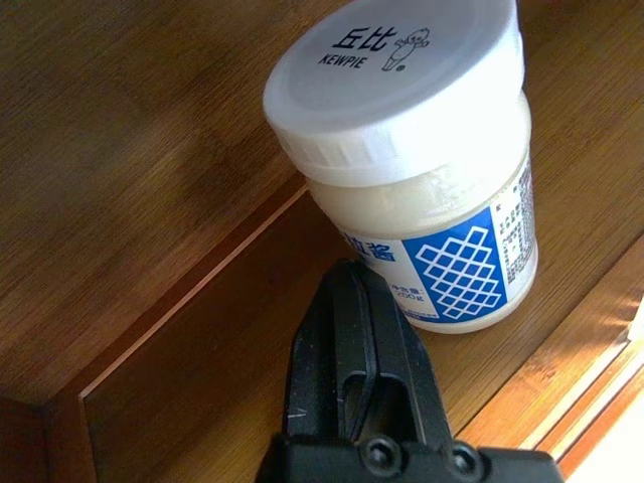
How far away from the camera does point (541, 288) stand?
0.133m

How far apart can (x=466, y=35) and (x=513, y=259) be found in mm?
59

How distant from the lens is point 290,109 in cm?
7.9

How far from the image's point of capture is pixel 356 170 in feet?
0.241

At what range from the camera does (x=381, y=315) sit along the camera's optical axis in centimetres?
8.4

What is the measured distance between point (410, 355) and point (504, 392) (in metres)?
0.066

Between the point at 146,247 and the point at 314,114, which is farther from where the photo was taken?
the point at 146,247

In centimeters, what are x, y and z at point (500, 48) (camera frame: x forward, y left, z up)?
(6.5, -2.9, 3.2)

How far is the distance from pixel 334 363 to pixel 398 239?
30 mm

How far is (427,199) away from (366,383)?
37 millimetres

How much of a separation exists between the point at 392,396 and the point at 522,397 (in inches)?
2.83

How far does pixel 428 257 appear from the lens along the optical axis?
9.0cm

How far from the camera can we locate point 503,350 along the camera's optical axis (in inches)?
4.98

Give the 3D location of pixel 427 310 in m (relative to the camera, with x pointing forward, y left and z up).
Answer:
(0.112, -0.030, -0.019)

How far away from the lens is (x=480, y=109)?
0.219 ft

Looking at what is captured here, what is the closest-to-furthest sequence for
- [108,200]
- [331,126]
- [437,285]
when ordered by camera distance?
1. [331,126]
2. [437,285]
3. [108,200]

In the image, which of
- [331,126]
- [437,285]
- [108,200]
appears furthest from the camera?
[108,200]

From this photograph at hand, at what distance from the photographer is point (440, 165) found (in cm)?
7.1

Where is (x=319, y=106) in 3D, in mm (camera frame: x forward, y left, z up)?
(75, 0, 26)

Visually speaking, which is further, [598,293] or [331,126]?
[598,293]

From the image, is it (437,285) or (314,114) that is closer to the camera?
(314,114)

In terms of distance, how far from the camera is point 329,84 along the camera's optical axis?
0.078 m

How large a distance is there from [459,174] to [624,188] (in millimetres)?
106
